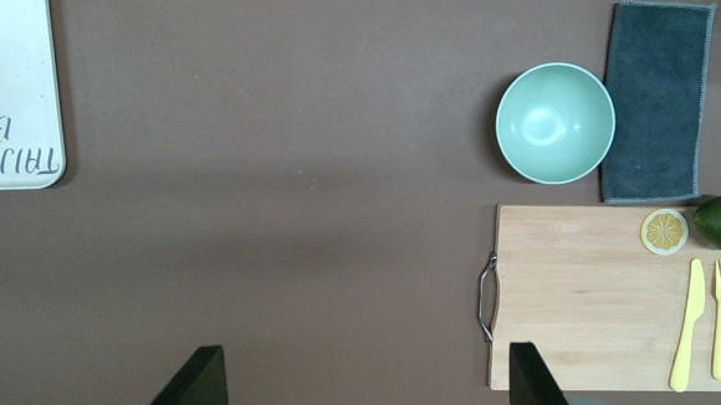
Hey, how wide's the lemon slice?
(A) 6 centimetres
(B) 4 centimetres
(A)
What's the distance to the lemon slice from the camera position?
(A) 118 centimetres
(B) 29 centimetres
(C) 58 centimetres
(C)
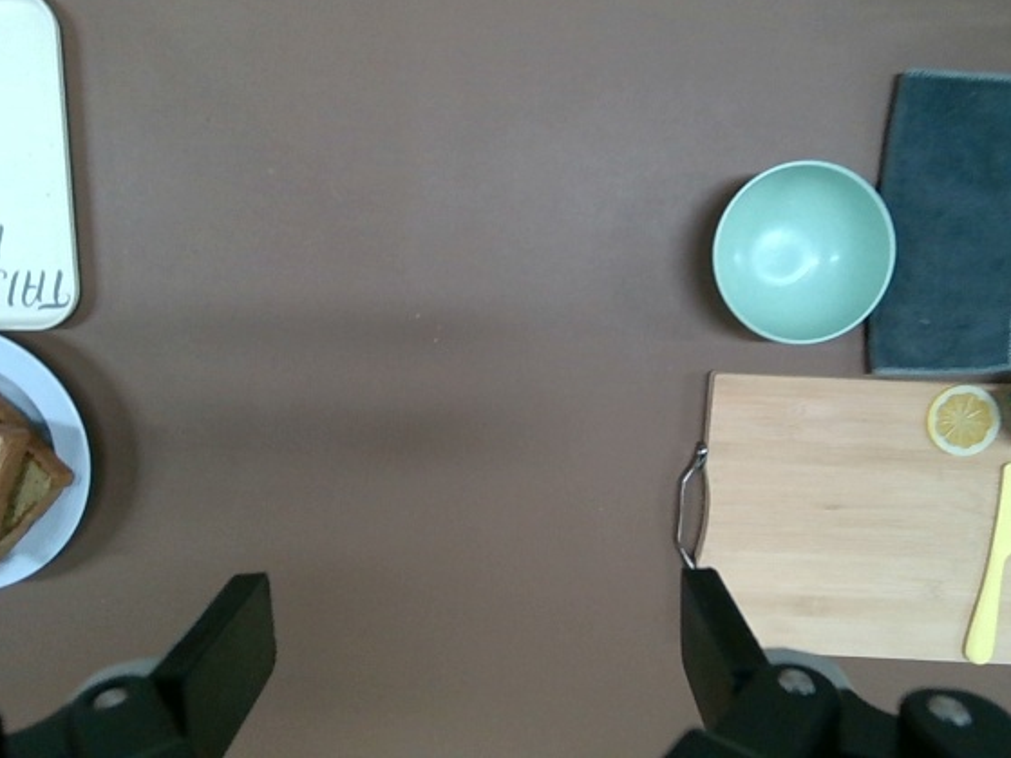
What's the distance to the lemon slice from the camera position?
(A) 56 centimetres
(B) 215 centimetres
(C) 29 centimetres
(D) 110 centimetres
(A)
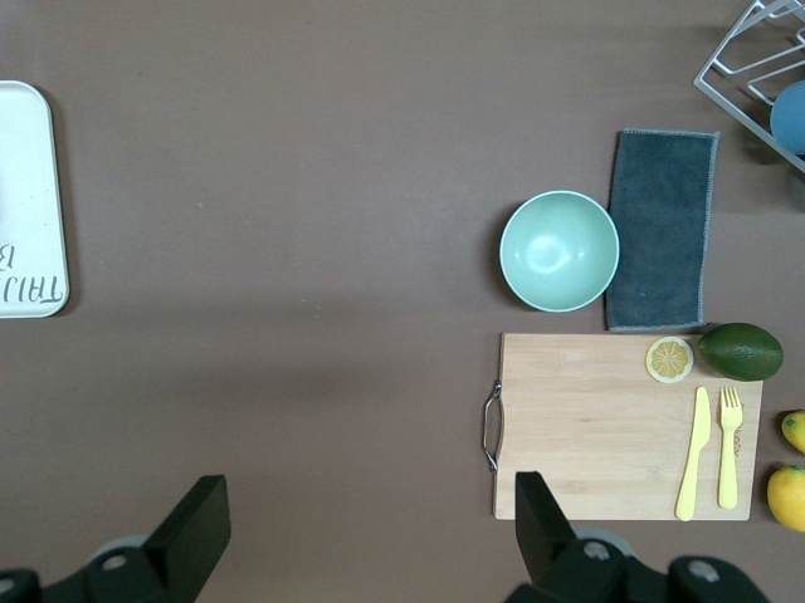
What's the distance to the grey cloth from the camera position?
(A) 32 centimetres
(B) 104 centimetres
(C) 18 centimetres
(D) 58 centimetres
(D)
